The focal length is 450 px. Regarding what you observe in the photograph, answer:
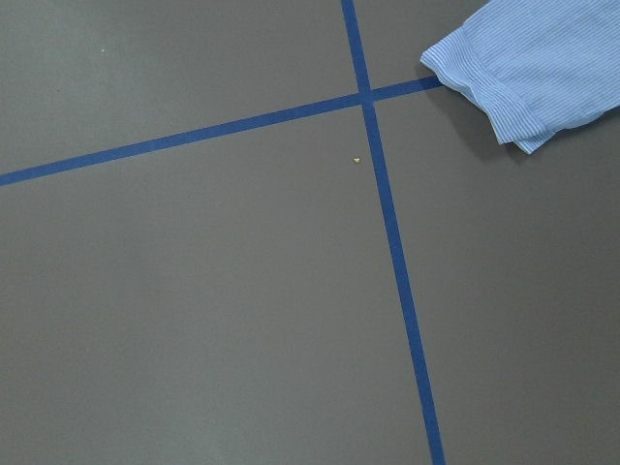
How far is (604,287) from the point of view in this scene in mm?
345

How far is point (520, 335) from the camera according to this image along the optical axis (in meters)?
0.35

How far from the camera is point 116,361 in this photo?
0.39 m

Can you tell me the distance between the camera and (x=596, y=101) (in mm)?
345

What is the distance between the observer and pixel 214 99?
388 millimetres

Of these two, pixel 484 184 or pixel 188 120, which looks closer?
pixel 484 184

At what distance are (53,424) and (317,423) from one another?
9.24 inches

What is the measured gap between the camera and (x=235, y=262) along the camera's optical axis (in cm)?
38.1

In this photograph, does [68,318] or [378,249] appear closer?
[378,249]

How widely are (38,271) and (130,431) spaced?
163 millimetres

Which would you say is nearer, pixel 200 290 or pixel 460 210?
pixel 460 210

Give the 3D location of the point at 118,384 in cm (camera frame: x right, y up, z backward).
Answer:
(-16.6, -12.9, -39.0)

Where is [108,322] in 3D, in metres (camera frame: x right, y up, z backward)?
(-0.177, -0.076, -0.393)

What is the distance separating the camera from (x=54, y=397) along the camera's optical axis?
1.302 feet

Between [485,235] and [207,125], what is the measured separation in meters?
0.25

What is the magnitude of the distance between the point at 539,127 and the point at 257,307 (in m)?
0.26

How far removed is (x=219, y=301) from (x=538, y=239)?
26.2 centimetres

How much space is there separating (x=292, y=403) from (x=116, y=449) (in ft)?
0.53

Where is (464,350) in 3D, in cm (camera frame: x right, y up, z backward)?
(12.2, -9.1, -35.6)

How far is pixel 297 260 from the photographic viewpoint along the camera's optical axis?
37.5 centimetres

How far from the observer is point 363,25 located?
0.38m
